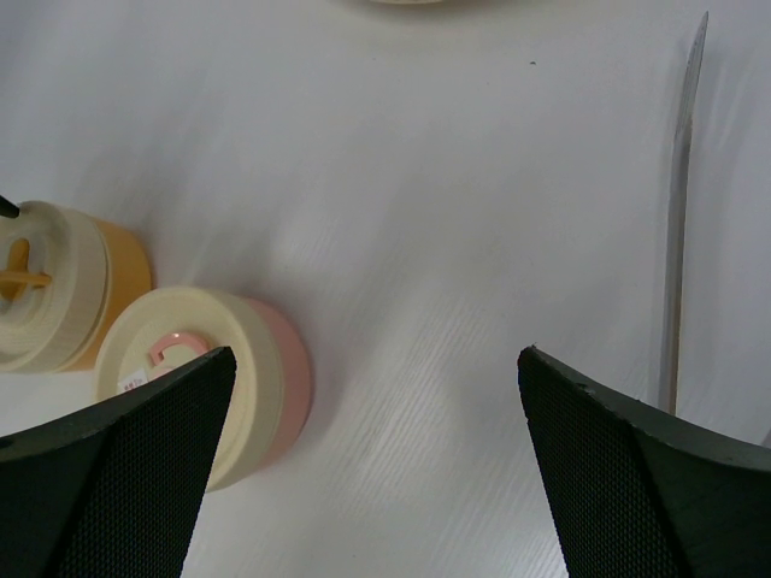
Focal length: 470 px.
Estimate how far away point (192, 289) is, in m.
0.260
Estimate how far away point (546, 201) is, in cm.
25.8
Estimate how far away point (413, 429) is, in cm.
26.7
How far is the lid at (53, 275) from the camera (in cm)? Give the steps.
Real size: about 10.6 cm
Edge pixels: (53, 206), (53, 370)
Size in the image = 370 - 206 = 164 px
Distance from the camera = focal length * real size / size in the image = 470 * 10.6 / 164 = 30.4 cm
